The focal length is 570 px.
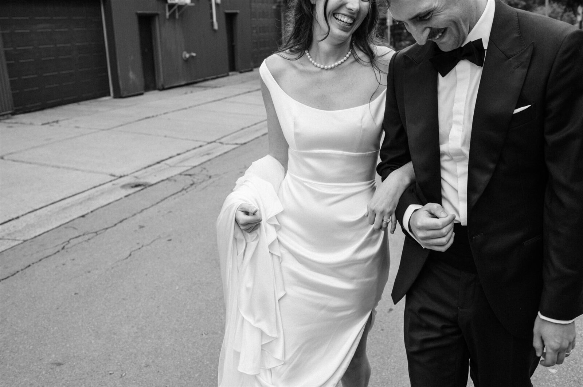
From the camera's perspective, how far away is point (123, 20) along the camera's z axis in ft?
46.8

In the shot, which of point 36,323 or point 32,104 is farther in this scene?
point 32,104

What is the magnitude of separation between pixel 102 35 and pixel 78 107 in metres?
2.32

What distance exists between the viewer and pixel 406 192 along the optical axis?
6.55 feet

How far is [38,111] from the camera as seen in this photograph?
12133mm

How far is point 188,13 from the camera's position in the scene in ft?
55.7

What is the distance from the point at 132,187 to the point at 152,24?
1005cm

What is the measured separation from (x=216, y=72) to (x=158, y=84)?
10.7 feet

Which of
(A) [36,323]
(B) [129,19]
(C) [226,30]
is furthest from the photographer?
(C) [226,30]

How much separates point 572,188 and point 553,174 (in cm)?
6

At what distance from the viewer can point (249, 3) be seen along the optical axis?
70.2 feet

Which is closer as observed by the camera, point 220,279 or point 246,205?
point 246,205

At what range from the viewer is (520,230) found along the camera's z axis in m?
1.78

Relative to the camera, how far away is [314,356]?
2422 mm

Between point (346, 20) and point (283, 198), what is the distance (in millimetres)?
800

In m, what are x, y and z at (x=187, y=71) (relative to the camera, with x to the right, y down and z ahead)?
(-3.13, -3.69, 17.17)

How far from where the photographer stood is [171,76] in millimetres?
16359

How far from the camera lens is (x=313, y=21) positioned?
8.20 ft

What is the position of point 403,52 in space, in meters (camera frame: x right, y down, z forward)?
(0.39, -0.49, 1.98)

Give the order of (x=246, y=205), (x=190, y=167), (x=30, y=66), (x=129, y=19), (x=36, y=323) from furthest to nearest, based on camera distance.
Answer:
1. (x=129, y=19)
2. (x=30, y=66)
3. (x=190, y=167)
4. (x=36, y=323)
5. (x=246, y=205)

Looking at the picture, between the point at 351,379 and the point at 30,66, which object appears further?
the point at 30,66

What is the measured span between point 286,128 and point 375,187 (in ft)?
1.54

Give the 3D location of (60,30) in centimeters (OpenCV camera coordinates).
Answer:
(-512, -363, 1266)
